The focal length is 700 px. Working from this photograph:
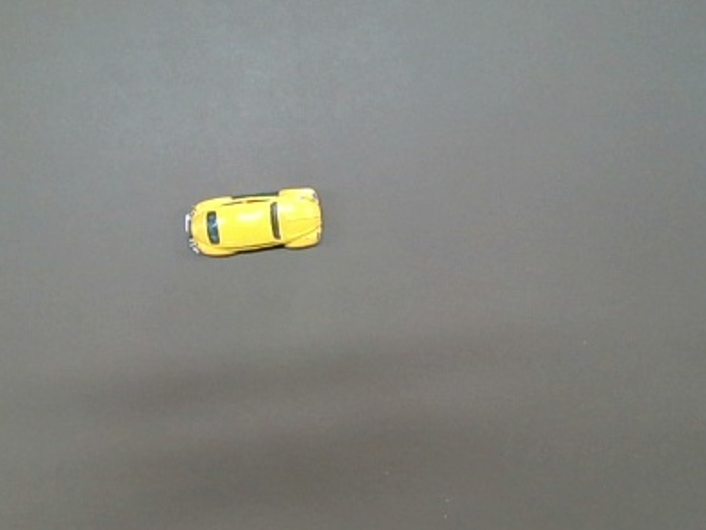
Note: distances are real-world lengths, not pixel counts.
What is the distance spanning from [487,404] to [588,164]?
219 mm

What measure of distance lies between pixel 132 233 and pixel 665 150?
449mm

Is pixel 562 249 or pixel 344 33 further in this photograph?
pixel 562 249

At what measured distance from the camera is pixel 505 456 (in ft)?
2.042

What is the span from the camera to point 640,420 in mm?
632

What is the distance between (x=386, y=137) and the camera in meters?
0.584

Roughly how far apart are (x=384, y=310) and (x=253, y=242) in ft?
0.418

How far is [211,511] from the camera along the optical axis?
598mm

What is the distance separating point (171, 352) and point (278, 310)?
3.83 inches

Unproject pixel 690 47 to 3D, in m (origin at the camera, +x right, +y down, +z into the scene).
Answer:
(0.273, -0.176, 0.604)

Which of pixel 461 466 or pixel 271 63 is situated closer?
pixel 271 63

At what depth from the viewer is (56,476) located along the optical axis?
1.899 ft

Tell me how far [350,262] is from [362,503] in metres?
0.215

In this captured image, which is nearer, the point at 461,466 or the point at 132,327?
the point at 132,327

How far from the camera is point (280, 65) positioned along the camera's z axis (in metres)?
0.568

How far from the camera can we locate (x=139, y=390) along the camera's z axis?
1.904 feet

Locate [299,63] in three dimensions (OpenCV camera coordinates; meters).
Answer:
(-0.044, -0.162, 0.570)

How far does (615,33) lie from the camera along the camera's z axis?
595 millimetres

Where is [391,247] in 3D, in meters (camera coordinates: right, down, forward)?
(0.031, -0.014, 0.593)

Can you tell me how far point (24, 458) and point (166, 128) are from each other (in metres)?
0.309

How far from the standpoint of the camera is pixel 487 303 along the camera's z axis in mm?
607
